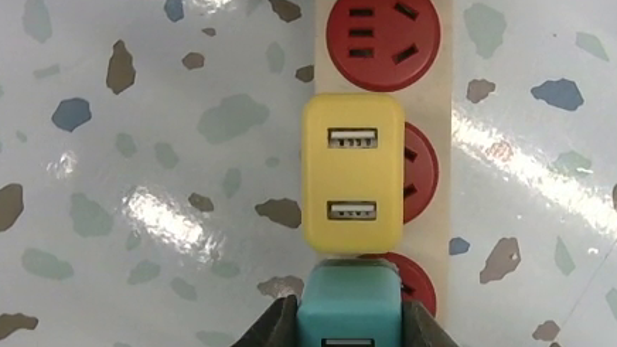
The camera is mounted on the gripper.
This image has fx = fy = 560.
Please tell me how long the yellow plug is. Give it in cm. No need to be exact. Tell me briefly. 4 centimetres, roughly.
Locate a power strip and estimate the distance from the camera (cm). (440, 91), 18 centimetres
